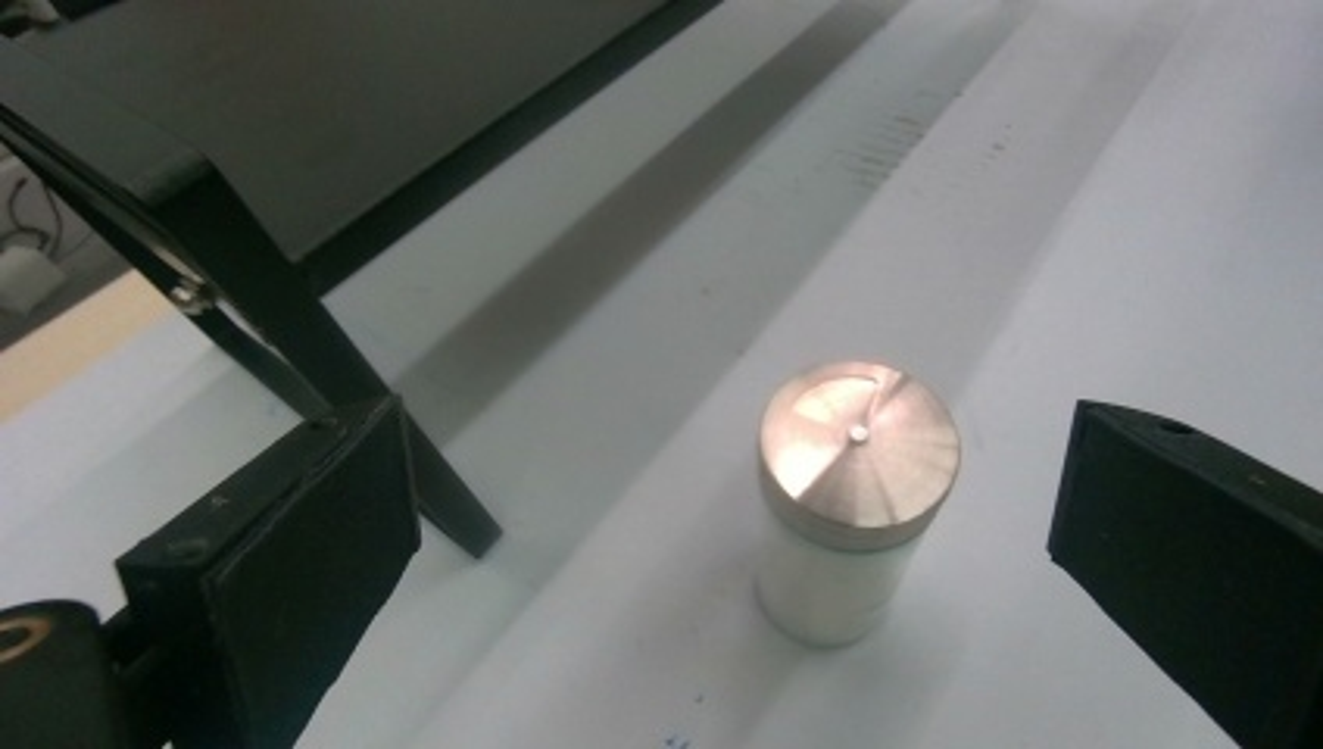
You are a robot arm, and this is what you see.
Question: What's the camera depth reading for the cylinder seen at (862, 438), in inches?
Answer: The depth of the cylinder seen at (862, 438) is 5.4 inches.

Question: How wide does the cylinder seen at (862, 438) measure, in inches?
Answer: The breadth of the cylinder seen at (862, 438) is about 1.3 inches.

